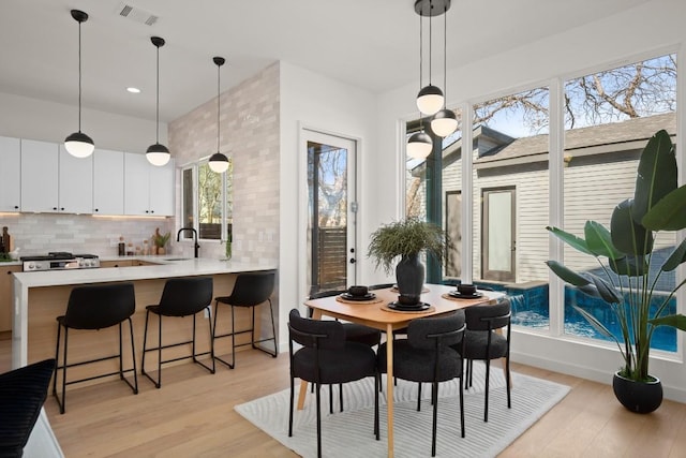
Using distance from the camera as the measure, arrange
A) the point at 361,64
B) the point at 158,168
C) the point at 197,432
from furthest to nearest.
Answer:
the point at 158,168
the point at 361,64
the point at 197,432

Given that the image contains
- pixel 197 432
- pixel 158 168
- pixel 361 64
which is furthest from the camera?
pixel 158 168

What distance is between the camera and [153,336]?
3.83 m

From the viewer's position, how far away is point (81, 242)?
19.6 ft

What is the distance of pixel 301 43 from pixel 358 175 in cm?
179

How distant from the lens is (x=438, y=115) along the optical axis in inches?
120

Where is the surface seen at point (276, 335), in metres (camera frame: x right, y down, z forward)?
(-0.71, 1.13, 4.34)

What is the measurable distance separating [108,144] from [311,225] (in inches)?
145

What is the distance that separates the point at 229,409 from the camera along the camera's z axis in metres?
2.97

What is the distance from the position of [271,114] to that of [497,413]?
11.6 ft

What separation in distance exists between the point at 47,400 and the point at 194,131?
3.99 meters

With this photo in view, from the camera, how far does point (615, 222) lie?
9.64ft

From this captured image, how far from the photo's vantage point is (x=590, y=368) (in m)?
3.53

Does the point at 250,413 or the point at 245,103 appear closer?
the point at 250,413

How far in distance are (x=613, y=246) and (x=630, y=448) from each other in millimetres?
1317

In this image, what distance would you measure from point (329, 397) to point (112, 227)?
16.0 feet

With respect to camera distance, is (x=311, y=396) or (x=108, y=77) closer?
(x=311, y=396)

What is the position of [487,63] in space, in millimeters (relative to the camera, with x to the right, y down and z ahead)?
(1509, -1728, 4262)

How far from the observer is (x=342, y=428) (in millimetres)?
2662

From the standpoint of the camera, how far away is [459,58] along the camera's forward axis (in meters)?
4.27

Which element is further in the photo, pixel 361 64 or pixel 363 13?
pixel 361 64

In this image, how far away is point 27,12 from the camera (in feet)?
11.0

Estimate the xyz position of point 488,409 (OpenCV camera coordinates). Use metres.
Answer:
(1.02, 1.27, 2.87)
